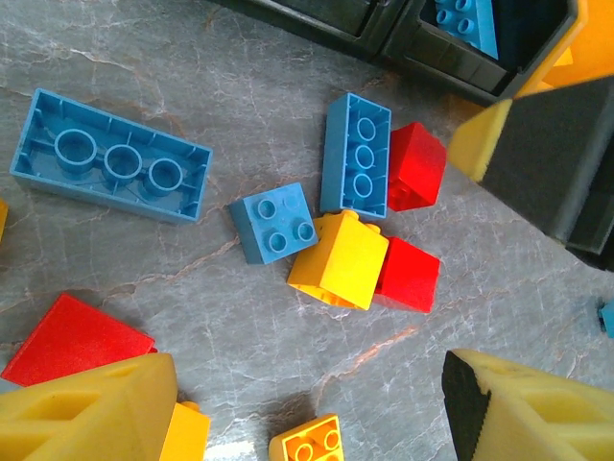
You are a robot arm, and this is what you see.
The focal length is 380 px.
If the image is rotated 180 degrees, which side of the yellow brick at pixel (338, 269) does the long blue brick at pixel (80, 153) end up on: left or right?
a. right b. left
a
Which of the long blue brick at pixel (80, 153) or the large orange-yellow block at pixel (188, 429) could be slid left, as the camera sees it, without getting any closer to the other?
a. the large orange-yellow block b. the long blue brick
b
If paper is unrolled rightward across the image from beyond both, which of the large orange-yellow block at pixel (188, 429) or the yellow brick at pixel (338, 269) vanishes under it first?
a. the yellow brick b. the large orange-yellow block
b
